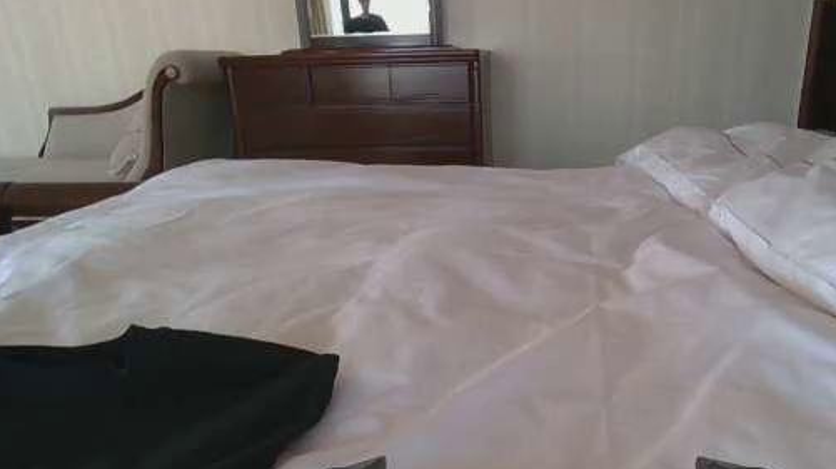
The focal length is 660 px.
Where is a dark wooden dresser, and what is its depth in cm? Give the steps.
Position in the image: (354, 105)
Edge pixels: (232, 105), (486, 105)
Apparent size = 486 - 232 = 254 px
Actual size ≈ 114.8 cm
Depth = focal length · actual size / apparent size = 660 · 114.8 / 254 = 298.3 cm
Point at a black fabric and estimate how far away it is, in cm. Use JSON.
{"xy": [127, 441], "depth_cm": 45.4}
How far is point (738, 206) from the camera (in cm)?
87.7
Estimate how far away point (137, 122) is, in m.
3.019
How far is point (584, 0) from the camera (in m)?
3.127
